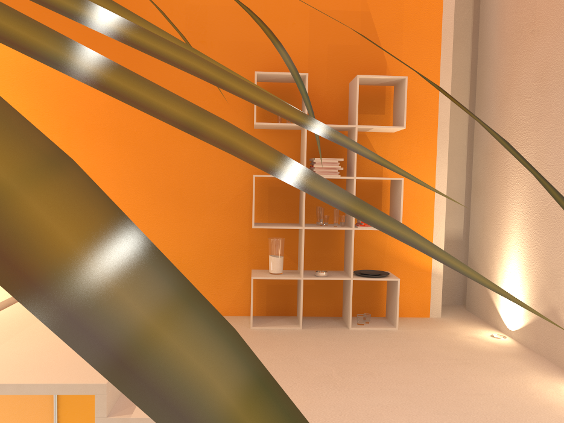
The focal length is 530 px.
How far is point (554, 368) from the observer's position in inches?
135

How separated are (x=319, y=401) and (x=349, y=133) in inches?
91.2

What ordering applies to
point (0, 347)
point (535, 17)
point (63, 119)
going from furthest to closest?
point (63, 119) > point (535, 17) > point (0, 347)

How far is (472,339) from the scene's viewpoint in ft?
13.3

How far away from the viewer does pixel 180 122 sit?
197 millimetres

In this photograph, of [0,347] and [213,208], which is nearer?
[0,347]

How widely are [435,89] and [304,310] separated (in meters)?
2.20

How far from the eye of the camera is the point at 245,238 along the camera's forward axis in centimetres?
456

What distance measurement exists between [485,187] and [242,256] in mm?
2191

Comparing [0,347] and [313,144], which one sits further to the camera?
[313,144]

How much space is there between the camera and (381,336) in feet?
13.4

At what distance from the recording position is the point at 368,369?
11.0ft

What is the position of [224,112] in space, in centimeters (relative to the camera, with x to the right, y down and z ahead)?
(-48, -83, 449)

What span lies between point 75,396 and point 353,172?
302 cm

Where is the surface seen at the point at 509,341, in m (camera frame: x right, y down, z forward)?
(1.71, 0.98, 4.01)

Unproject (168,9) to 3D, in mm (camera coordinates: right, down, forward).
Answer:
(-931, -1656, 4418)

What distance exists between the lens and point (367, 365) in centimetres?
342

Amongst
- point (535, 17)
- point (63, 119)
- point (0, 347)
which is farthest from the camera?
point (63, 119)

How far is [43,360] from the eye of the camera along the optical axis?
254 centimetres

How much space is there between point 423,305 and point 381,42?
7.52 feet

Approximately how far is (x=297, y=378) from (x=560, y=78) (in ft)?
8.49

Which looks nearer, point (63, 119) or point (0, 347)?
point (0, 347)

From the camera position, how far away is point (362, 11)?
4500 mm
